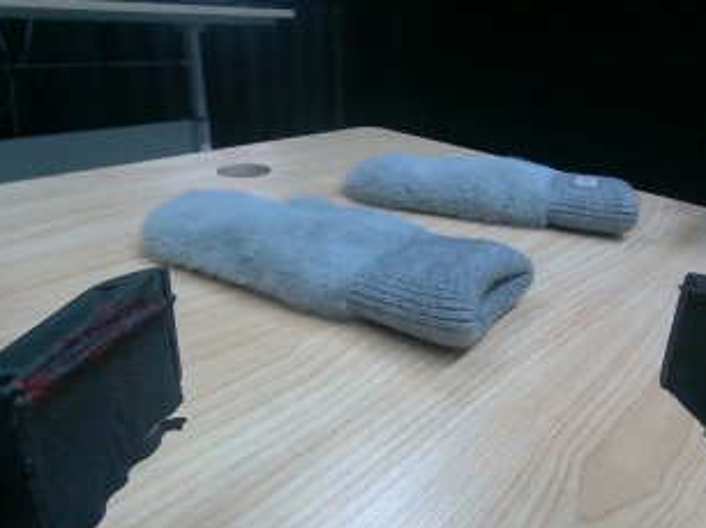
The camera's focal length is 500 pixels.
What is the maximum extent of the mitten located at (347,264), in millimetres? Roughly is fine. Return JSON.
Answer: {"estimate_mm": 212}
